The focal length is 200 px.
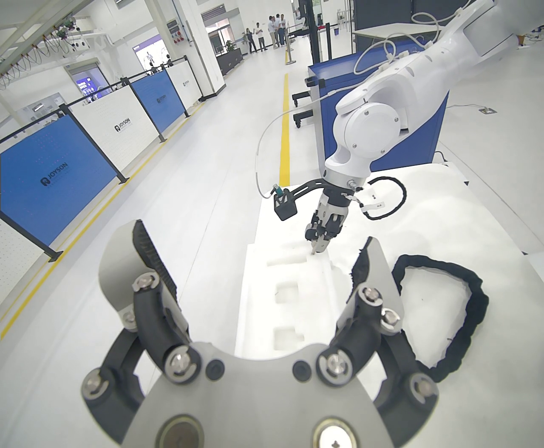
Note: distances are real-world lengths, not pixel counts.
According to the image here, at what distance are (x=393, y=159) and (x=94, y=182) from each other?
3390mm

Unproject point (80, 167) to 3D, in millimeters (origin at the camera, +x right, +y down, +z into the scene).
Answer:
(-2305, -768, 2481)

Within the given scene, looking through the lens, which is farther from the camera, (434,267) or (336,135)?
(434,267)

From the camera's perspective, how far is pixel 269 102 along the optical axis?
3.67 m

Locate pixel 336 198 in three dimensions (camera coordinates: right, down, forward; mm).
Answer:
(138, -52, 365)

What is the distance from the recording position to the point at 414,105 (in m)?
0.26

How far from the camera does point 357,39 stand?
2.40 metres

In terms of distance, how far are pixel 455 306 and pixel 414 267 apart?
0.10m

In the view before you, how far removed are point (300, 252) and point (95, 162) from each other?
3.33m

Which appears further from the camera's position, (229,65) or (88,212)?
(229,65)

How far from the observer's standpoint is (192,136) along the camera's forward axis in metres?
3.65

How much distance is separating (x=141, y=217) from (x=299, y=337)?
2.25 metres

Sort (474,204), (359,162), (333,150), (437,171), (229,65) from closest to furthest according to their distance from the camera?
(359,162) < (474,204) < (437,171) < (333,150) < (229,65)

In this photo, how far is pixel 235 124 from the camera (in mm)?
3393

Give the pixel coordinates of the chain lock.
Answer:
(446, 297)

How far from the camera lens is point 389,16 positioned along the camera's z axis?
256.5 centimetres

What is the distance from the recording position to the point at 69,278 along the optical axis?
5.826 ft

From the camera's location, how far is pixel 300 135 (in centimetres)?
239.9
